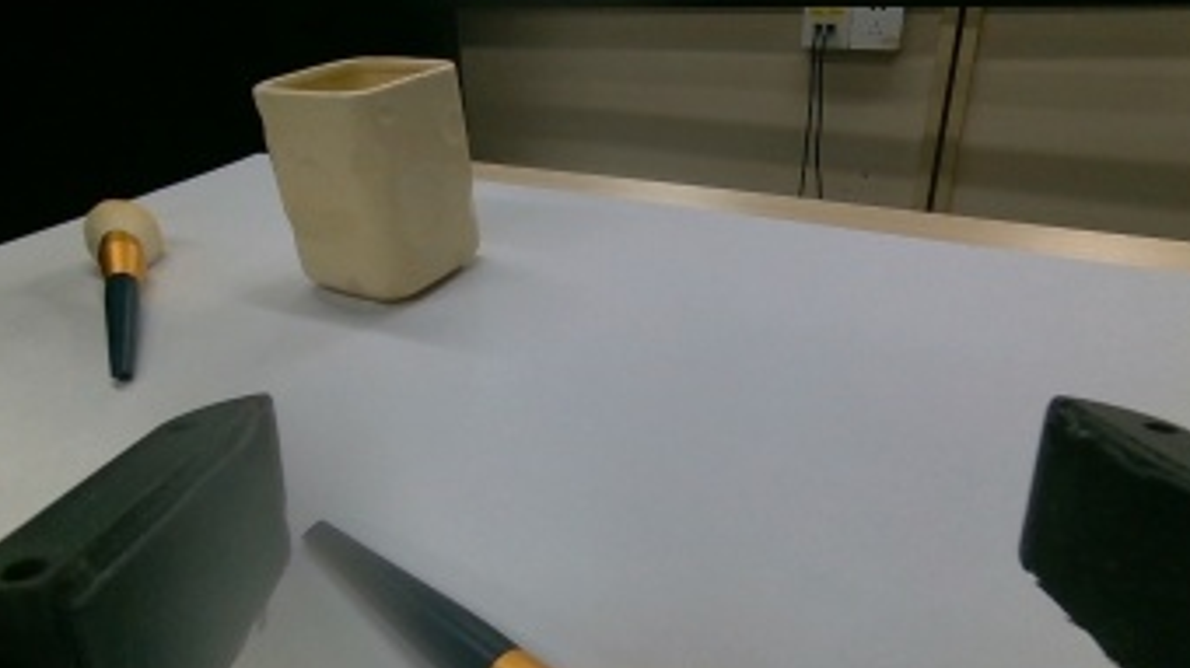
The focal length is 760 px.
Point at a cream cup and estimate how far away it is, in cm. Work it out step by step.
Location: (369, 127)
Edge pixels: (282, 193), (469, 165)
Apparent span = sqrt((469 - 282)**2 + (193 - 165)**2) = 189 px
Physical span ~ 9.5 cm
Depth = focal length * physical span / apparent span = 760 * 9.5 / 189 = 38.2 cm
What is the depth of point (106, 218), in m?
0.452
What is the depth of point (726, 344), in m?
0.338
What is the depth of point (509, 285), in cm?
40.7
